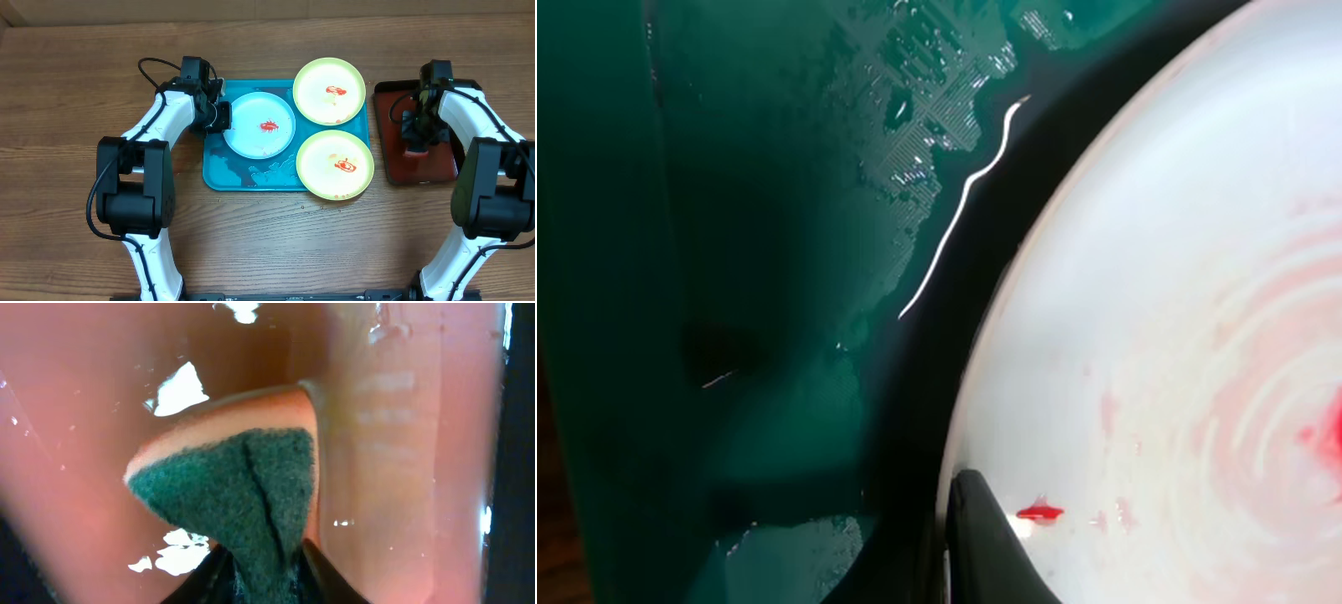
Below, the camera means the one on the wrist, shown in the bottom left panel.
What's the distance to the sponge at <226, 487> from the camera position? 7.7 cm
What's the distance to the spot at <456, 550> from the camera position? 11.4 cm
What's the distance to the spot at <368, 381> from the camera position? 8.6 cm
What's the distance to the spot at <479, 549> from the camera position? 11.4 cm
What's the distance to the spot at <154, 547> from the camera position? 10.0 cm
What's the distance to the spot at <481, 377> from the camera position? 8.9 cm
